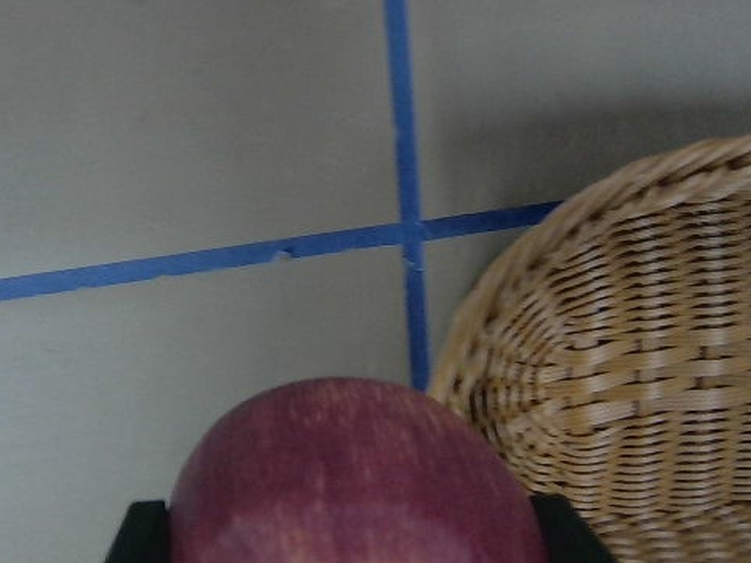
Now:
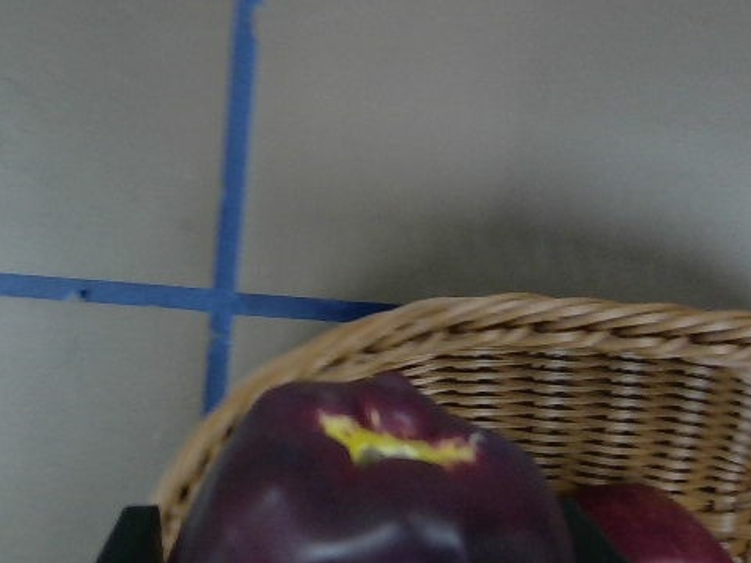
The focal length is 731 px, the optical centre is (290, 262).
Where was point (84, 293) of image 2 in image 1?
[288, 251]
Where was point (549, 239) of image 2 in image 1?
[682, 112]
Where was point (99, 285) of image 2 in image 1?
[301, 241]
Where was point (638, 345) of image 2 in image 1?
out of view
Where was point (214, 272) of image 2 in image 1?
[399, 207]
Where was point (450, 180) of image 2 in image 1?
[589, 77]
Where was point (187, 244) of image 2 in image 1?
[372, 186]
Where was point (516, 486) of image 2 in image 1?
moved
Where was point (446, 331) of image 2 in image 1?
[655, 186]
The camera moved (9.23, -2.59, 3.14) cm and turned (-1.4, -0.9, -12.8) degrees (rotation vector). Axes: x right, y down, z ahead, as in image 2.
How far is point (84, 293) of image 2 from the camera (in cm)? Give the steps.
Match in image 1: (288, 251)
Lens distortion: small
With the camera's turn undone = (288, 251) rotated by (1.4, 0.9, 12.8) degrees = (304, 234)
Parallax in x = 304 - 84 = 220 px
Pixels from centre = 304 - 290 = 14 px
Depth = (focal length * move right - pixels from centre * move ahead) / parallax = (731 * 9.23 - 14 * 3.14) / 220 = (6747.13 - 43.96) / 220 = 6703.17 / 220 = 30.5 cm
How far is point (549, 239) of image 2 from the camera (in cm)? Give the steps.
Match in image 1: (682, 112)
Lens distortion: small
With the camera's turn undone = (682, 112) rotated by (1.4, 0.9, 12.8) degrees = (724, 185)
Parallax in x = 724 - 549 = 175 px
Pixels from centre = 724 - 290 = 434 px
Depth = (focal length * move right - pixels from centre * move ahead) / parallax = (731 * 9.23 - 434 * 3.14) / 175 = (6747.13 - 1362.76) / 175 = 5384.37 / 175 = 30.8 cm
